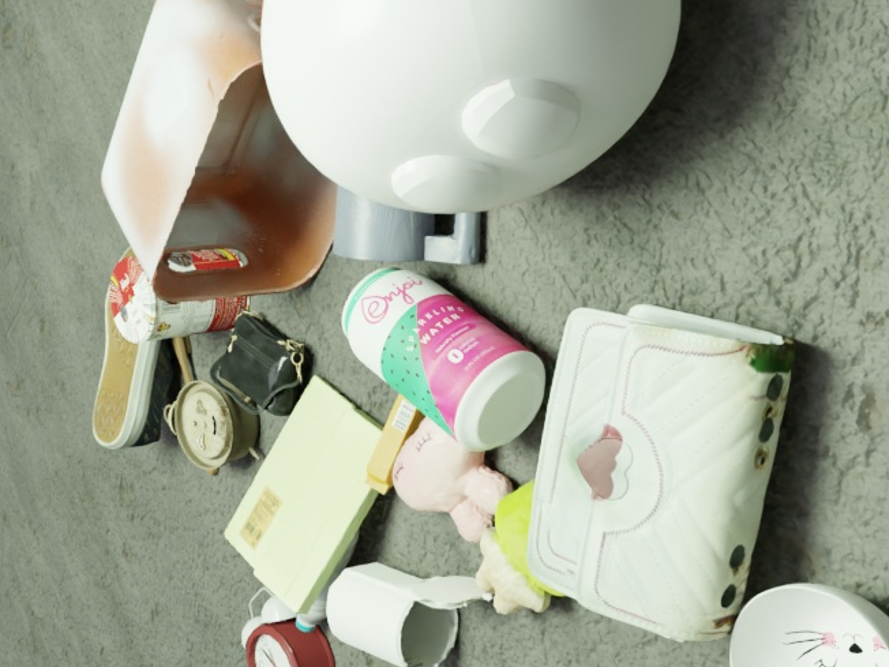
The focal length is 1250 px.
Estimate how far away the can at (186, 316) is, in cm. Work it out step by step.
Opposite edges: (110, 278), (233, 325)
Real size: about 13.5 cm
Apparent size = sqrt((233 - 110)^2 + (325 - 278)^2) = 132 px
Depth = focal length * real size / apparent size = 1250 * 13.5 / 132 = 127.8 cm
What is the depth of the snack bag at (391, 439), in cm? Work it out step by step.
Opposite edges: (411, 403), (372, 489)
Real size: about 8.1 cm
Apparent size = sqrt((411 - 372)^2 + (489 - 403)^2) = 94 px
Depth = focal length * real size / apparent size = 1250 * 8.1 / 94 = 107.7 cm
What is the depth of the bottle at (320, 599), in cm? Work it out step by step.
Opposite edges: (358, 537), (297, 628)
Real size: about 10.5 cm
Apparent size = sqrt((358 - 297)^2 + (628 - 537)^2) = 110 px
Depth = focal length * real size / apparent size = 1250 * 10.5 / 110 = 119.3 cm
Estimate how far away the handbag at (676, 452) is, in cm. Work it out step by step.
Opposite edges: (683, 312), (617, 620)
Real size: about 20.7 cm
Apparent size = sqrt((683 - 617)^2 + (620 - 312)^2) = 315 px
Depth = focal length * real size / apparent size = 1250 * 20.7 / 315 = 82.1 cm
